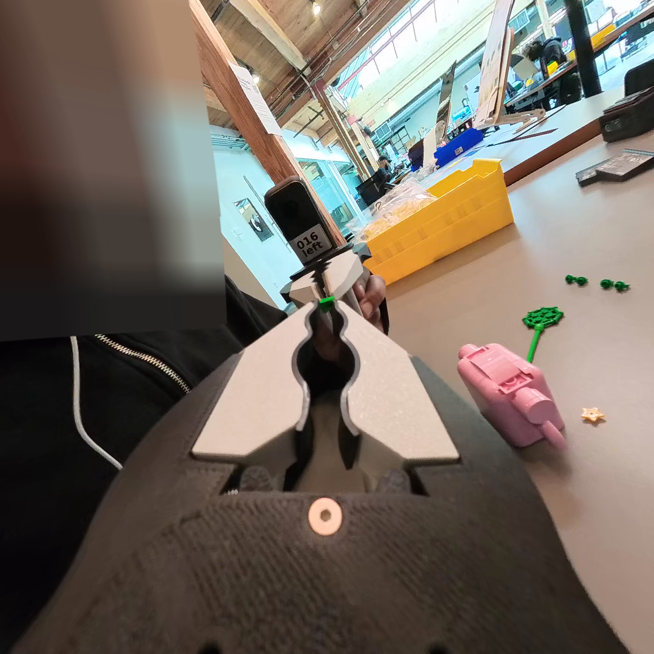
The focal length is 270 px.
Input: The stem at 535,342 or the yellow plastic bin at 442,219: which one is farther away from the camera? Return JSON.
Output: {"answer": "yellow plastic bin"}
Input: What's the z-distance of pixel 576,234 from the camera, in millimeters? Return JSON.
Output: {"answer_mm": 330}
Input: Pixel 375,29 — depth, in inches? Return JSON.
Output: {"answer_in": 178.5}
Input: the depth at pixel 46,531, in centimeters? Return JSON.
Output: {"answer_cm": 16.3}
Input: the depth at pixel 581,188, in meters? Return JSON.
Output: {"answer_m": 0.417}
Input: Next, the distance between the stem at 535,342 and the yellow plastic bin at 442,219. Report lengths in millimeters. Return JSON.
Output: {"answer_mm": 317}
